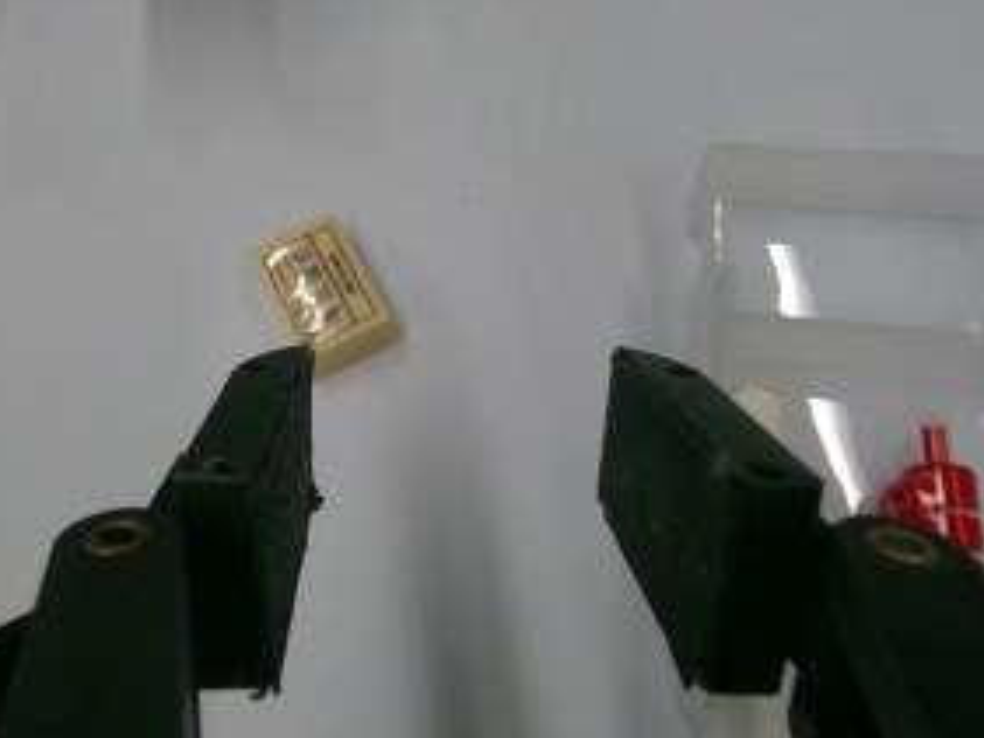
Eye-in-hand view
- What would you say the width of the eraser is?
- 22 millimeters
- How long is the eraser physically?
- 34 millimeters
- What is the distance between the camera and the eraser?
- 173 millimeters
